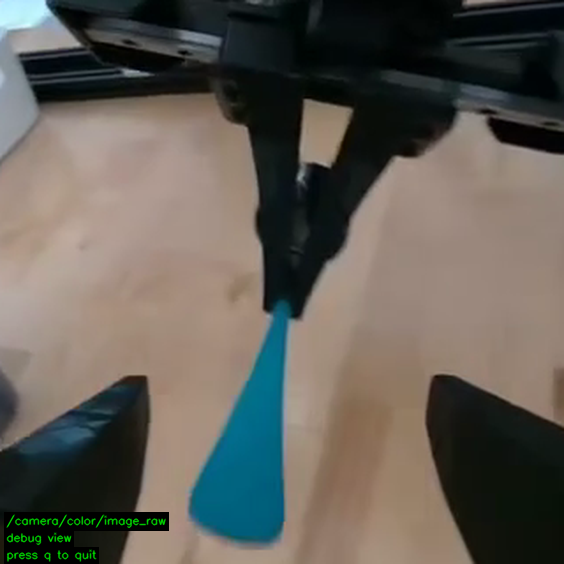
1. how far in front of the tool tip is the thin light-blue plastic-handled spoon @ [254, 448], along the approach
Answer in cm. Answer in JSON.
{"value_cm": 1.2}
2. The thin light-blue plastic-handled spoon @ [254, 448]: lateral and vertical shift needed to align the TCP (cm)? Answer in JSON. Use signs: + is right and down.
{"right_cm": -0.5, "down_cm": 1.7}
